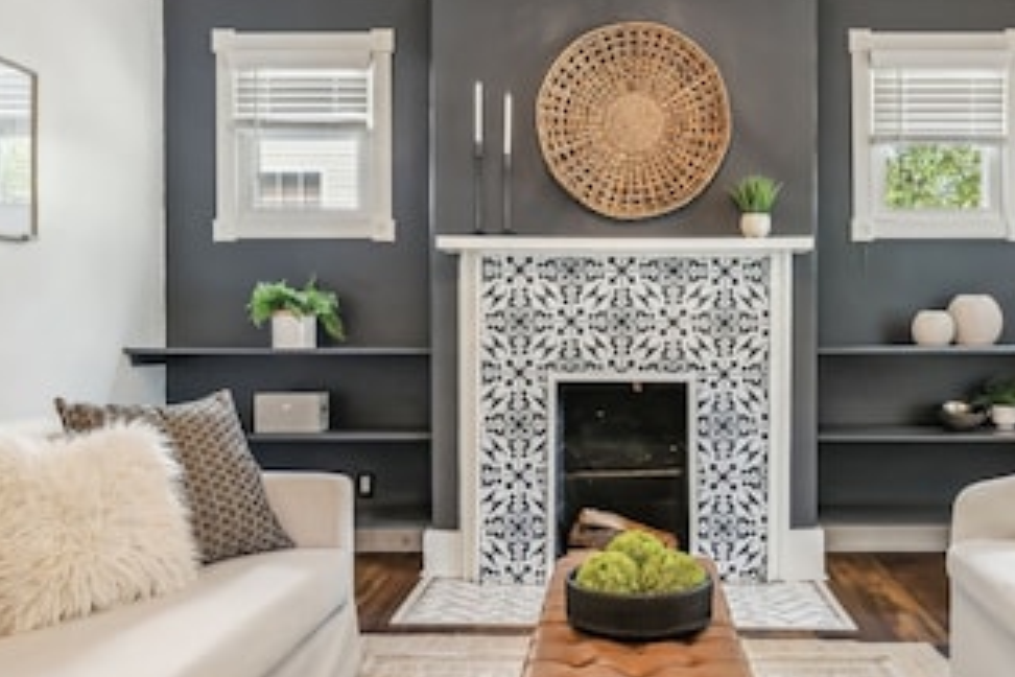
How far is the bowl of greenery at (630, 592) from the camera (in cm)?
224.6
